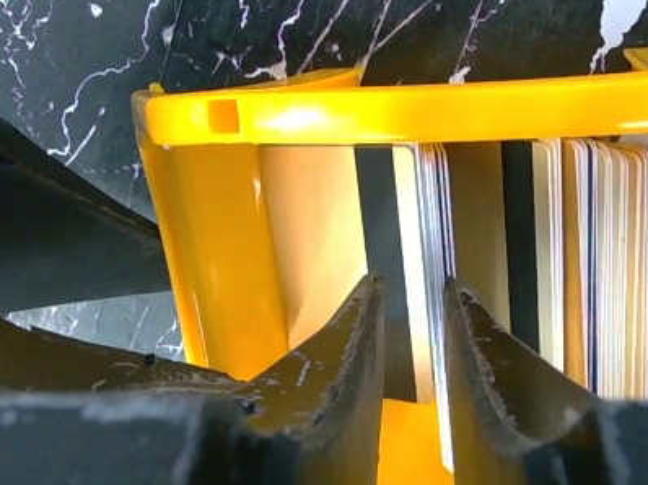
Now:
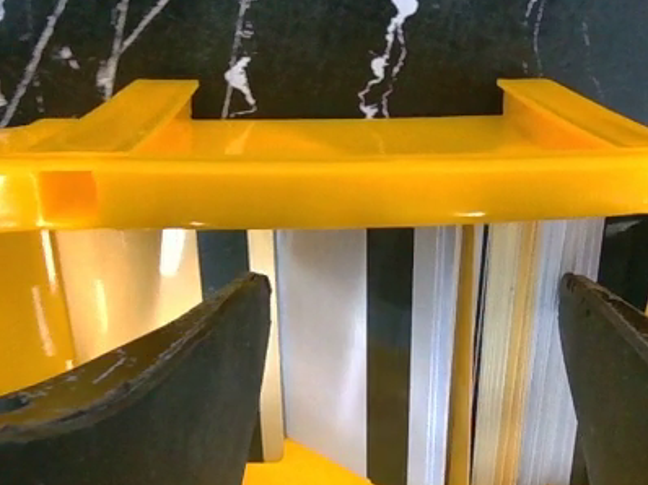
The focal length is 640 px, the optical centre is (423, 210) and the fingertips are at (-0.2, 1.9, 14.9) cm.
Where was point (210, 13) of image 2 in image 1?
[446, 28]
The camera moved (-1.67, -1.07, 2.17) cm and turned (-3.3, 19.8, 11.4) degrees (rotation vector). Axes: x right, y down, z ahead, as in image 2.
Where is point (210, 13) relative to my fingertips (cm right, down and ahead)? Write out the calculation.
Match in image 1: (446, 28)
Lens distortion: small
Without the rotation = (446, 28) rotated by (3.3, -19.8, -11.4) degrees = (173, -3)
Disparity in x = 173 - 210 = -37 px
Pixels from centre = 173 - 423 = -250 px
Depth = (focal length × move right - pixels from centre × move ahead) / disparity = (640 × (-1.67) - (-250) × 2.17) / (-37) = (-1068.8 - (-542.5)) / (-37) = -526.3 / (-37) = 14.2 cm
Right of the camera = (x - centre x) × depth / focal length = (210 - 423) × 14.2 / 640 = -4.7 cm
Down from the camera = (y - centre y) × depth / focal length = (13 - 210) × 14.2 / 640 = -4.4 cm
Offset = (right, down, depth) - fingertips = (-4.7, -4.4, 14.2) - (-0.2, 1.9, 14.9) = (-4.5, -6.3, -0.7) cm
Would the fingertips close on that exact spot? no
